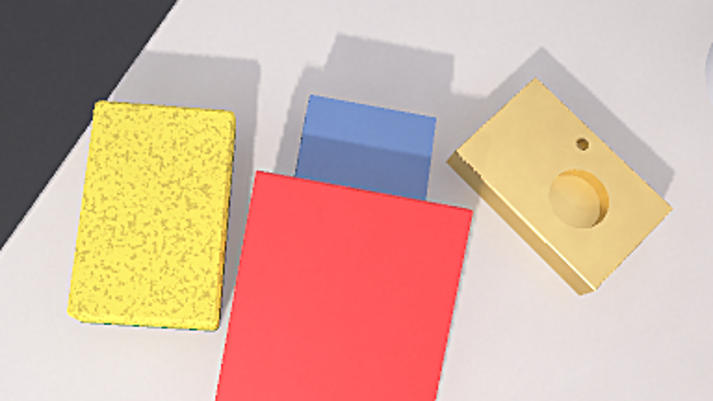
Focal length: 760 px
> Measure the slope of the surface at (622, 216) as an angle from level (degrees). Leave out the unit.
0
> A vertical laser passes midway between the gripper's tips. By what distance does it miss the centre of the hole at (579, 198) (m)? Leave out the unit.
0.199
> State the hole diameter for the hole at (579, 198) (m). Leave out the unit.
0.030
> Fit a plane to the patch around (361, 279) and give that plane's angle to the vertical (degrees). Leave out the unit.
70
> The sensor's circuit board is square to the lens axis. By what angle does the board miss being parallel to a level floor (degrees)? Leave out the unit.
17
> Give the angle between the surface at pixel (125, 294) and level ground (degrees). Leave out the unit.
0
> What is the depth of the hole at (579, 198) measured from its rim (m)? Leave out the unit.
0.010
